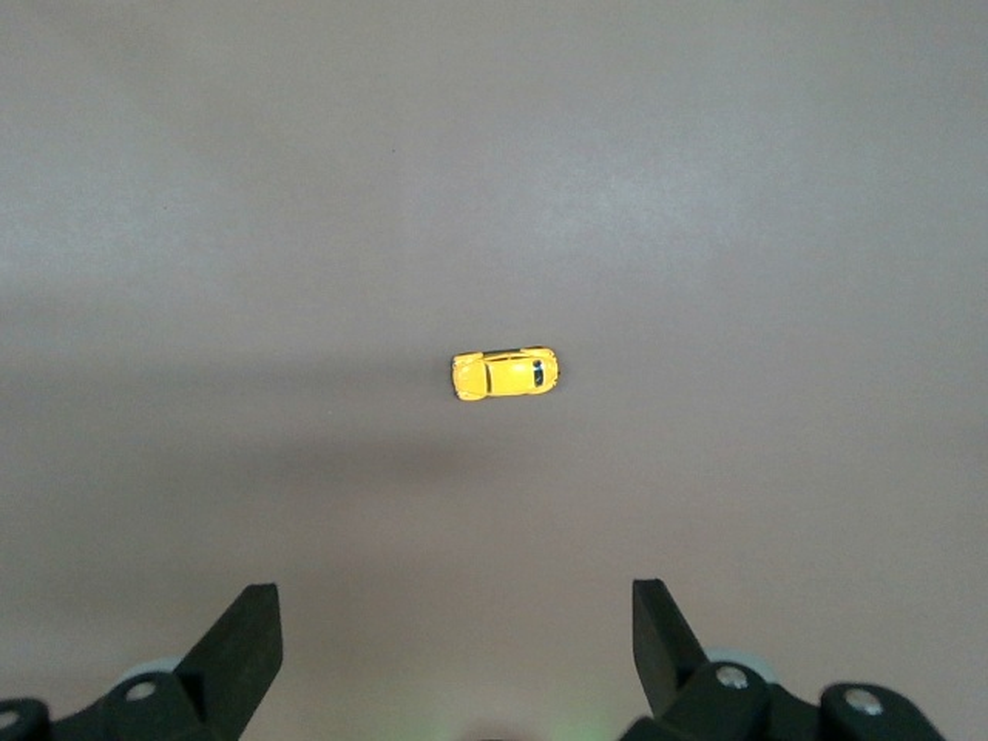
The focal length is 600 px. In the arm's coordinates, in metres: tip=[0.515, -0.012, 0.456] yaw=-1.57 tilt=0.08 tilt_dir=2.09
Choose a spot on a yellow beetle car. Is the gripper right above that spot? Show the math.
Yellow beetle car: pixel (522, 371)
Spot straight below the gripper: (510, 367)
Gap right in the image ≈ 0.011 m
Gap up in the image ≈ -0.004 m
Image right, in the arm's axes = (cos(yaw), sin(yaw)) = (cos(-1.57), sin(-1.57)) = (0.001, -1.000)
Image up, in the arm's axes = (-sin(yaw), cos(yaw)) = (1.000, 0.001)
Move = gap right × image right + gap up × image up = 0.011 × (0.001, -1.000) + (-0.004) × (1.000, 0.001) = (-0.004, -0.011) m
Goal = tip + move = (0.515, -0.012) + (-0.004, -0.011) = (0.511, -0.023) m
Length of the move = √((-0.004)² + (-0.011)²) = 0.012 m
Lined up (within 0.02 m)? 0.012 < 0.02, so yes
